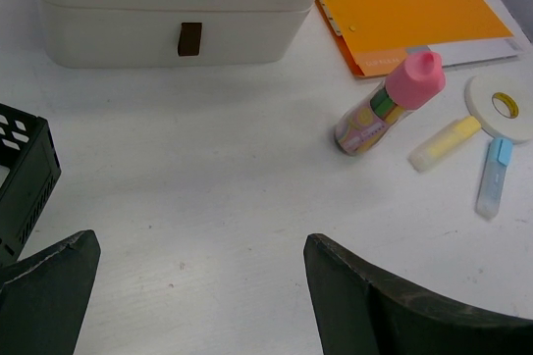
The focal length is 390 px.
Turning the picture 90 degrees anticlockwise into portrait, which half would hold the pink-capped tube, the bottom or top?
top
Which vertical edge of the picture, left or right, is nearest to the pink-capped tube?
right
